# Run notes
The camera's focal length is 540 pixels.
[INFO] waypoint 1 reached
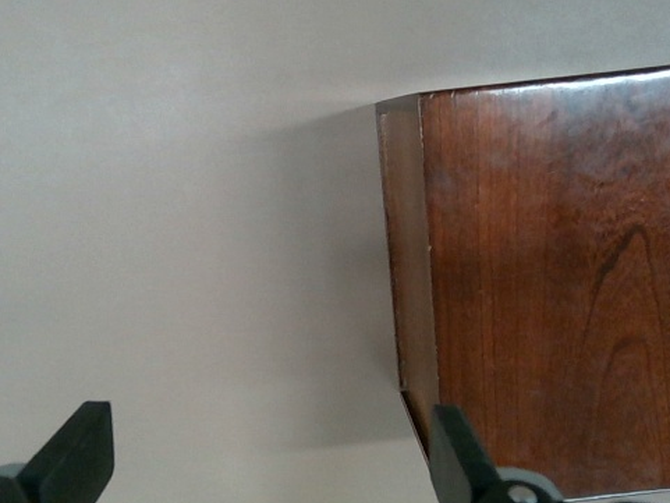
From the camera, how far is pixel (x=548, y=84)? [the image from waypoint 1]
387 mm

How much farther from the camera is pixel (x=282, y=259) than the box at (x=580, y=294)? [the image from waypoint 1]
195 mm

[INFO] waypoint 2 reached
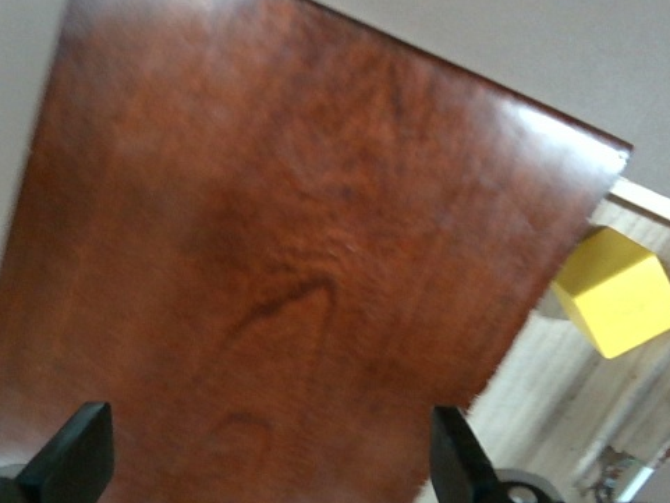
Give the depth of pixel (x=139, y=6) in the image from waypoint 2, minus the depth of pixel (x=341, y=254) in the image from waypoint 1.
-394 mm

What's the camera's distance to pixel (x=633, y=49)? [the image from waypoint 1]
590 mm

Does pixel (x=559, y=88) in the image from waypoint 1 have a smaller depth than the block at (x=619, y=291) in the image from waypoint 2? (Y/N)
N

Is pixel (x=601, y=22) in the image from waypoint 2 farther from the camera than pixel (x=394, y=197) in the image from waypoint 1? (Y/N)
N

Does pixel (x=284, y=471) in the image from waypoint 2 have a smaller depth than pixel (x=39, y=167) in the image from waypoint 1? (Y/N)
Y

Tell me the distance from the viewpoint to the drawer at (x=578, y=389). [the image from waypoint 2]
387 mm

